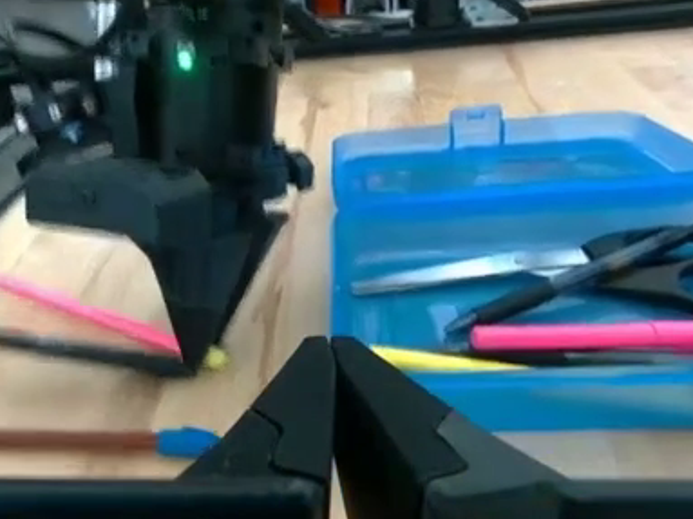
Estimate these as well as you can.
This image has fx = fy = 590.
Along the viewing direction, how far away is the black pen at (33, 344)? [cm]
29.5 centimetres
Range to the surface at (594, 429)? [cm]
23.7 centimetres
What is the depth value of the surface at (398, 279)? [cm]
31.7 centimetres
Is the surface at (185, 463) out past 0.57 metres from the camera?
Nope
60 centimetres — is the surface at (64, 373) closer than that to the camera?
Yep
